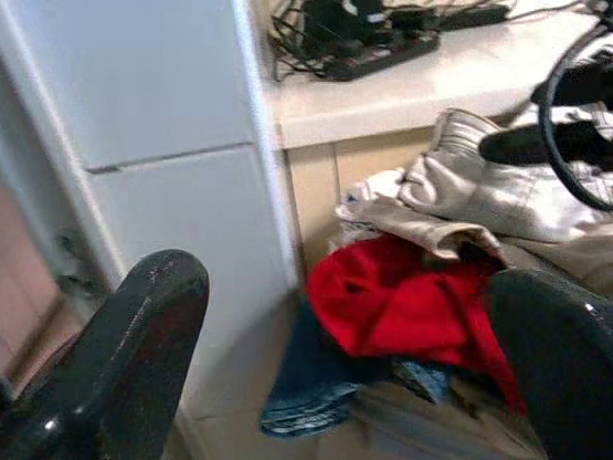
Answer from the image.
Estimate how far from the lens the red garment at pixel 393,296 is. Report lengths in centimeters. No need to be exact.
28 cm from the camera.
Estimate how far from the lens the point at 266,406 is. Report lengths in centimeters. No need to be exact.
31 cm from the camera.
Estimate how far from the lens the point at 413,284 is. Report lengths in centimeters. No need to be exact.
29 cm from the camera.
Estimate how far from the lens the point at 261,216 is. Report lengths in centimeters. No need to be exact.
34 cm from the camera.
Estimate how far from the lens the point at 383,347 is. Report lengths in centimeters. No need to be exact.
26 cm from the camera.
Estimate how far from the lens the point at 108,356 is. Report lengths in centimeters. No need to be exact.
6 cm from the camera.
